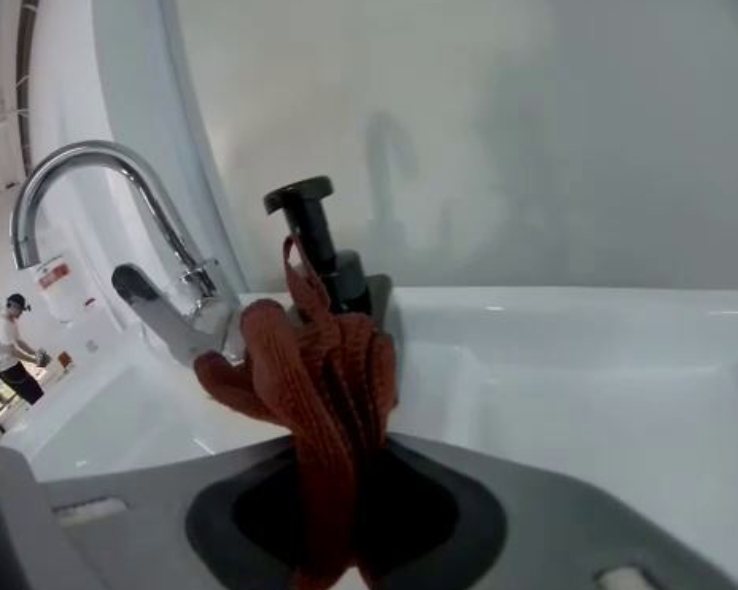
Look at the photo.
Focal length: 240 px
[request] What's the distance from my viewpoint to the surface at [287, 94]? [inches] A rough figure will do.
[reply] about 11 in
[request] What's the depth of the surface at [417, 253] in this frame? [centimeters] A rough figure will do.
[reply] about 34 cm
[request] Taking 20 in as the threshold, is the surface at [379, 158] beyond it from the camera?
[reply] no
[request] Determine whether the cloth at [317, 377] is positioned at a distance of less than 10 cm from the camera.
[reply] yes
